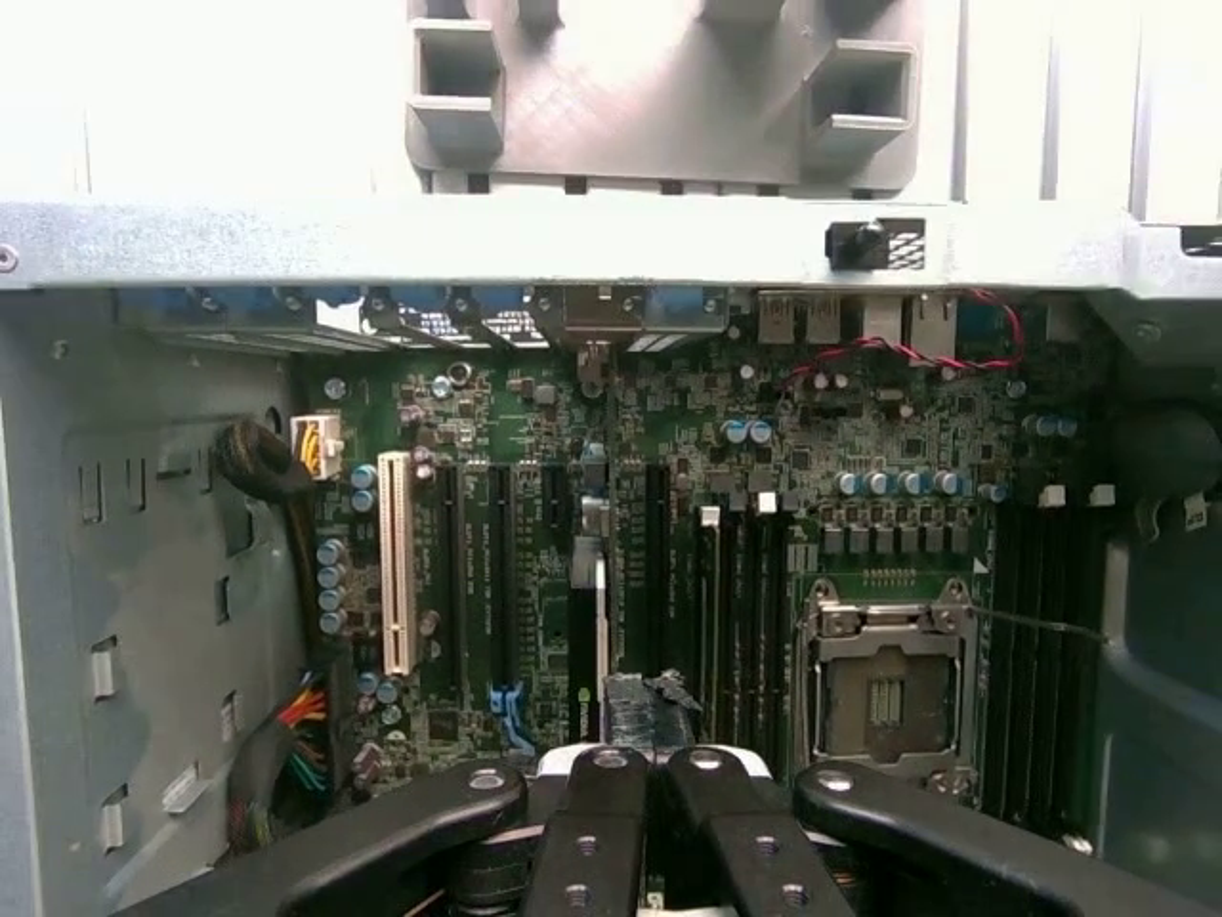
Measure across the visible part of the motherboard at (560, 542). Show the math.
True size ~ 27.4 cm
Endpoints: (320, 540), (996, 546)
Size in pixels = sqrt((996 - 320)**2 + (546 - 540)**2) = 676 px
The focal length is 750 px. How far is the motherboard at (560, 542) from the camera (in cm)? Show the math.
Depth = focal length * true size / size in pixels = 750 * 27.4 / 676 = 30.4 cm
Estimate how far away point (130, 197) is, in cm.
14.1
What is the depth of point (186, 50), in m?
0.290
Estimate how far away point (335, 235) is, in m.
0.143
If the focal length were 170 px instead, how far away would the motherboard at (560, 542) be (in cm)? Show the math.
Depth = focal length * true size / size in pixels = 170 * 27.4 / 676 = 6.9 cm
